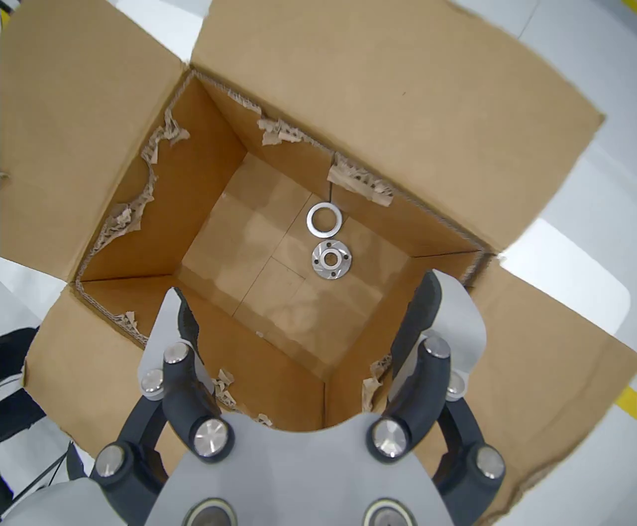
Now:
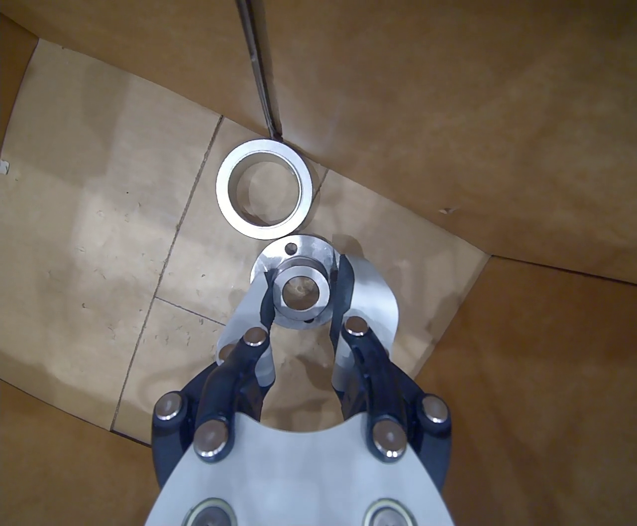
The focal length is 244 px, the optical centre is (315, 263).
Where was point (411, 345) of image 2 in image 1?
[374, 293]
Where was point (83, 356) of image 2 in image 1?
[232, 277]
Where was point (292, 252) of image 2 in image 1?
[329, 246]
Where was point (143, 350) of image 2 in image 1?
[260, 278]
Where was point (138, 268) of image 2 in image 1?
[268, 243]
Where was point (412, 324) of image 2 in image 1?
[376, 284]
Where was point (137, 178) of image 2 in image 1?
[276, 210]
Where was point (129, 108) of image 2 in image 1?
[278, 185]
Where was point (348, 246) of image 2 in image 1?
[352, 247]
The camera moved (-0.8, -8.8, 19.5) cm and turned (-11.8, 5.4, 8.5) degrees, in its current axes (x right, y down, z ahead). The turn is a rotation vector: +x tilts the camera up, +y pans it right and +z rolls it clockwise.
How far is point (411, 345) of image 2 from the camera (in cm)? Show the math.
Match in image 1: (374, 293)
Lens distortion: small
With the camera's turn undone = (374, 293) rotated by (11.8, -5.4, -8.5) degrees = (350, 235)
Disparity in y = 235 - 345 = -110 px
Pixels from centre = 235 - 263 = -28 px
Depth = (focal length · move down - pixels from centre · move ahead) / disparity = (244 · (-8.8) - (-28) · 19.5) / (-110) = (-2147.2 - (-546)) / (-110) = -1601.2 / (-110) = 14.6 cm
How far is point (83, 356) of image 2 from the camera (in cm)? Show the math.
Match in image 1: (232, 277)
Lens distortion: too large to triangulate
Depth by eye ≈ 14.6 cm
